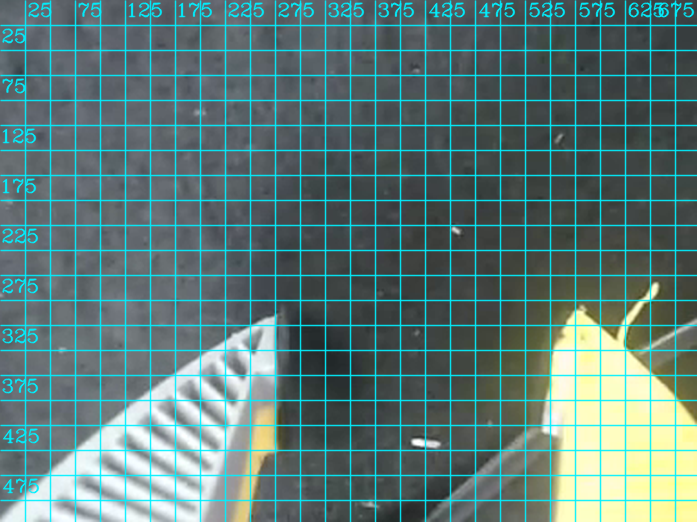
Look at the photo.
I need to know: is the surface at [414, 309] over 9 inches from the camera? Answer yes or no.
No.
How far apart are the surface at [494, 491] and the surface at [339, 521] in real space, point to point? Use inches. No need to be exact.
1 inch.
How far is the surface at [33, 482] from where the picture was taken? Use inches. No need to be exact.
5 inches.
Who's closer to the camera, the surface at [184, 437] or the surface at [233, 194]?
The surface at [184, 437].
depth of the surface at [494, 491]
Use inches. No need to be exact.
5 inches.
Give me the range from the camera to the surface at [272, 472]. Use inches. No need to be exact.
5 inches.
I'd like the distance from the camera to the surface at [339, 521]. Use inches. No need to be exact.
5 inches.
